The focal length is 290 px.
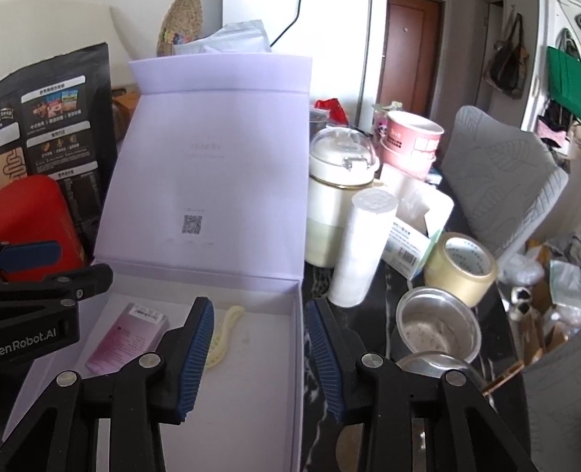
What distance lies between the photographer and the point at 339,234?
12.44 inches

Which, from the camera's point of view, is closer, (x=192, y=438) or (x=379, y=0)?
(x=192, y=438)

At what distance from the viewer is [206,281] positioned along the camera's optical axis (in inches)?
10.61

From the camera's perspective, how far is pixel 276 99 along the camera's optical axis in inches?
12.40

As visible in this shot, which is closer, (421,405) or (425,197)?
(421,405)

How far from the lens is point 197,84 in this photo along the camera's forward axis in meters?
0.307

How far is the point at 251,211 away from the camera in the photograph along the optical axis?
27.8cm

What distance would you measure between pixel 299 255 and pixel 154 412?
0.713ft

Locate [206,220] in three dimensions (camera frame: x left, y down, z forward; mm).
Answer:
(82, -15, 273)

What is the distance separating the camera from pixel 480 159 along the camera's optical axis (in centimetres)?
55.6

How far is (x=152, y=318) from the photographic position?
0.255 m

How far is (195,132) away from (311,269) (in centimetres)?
21.6

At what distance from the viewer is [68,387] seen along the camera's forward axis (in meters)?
0.055

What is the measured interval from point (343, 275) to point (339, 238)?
0.044m

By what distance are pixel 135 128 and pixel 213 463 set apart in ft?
1.191

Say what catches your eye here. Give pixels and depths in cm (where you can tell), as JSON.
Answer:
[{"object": "tape roll", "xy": [461, 267]}, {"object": "carton", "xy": [128, 333], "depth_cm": 23.6}, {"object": "cream comb", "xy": [222, 337], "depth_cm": 25.3}, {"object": "metal cup", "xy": [437, 326], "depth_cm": 28.5}, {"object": "white cylinder", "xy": [363, 246], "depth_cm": 26.9}]

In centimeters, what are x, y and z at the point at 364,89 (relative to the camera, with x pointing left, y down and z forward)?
(-23.6, -44.5, 78.8)

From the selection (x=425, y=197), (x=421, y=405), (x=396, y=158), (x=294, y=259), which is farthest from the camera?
(x=396, y=158)
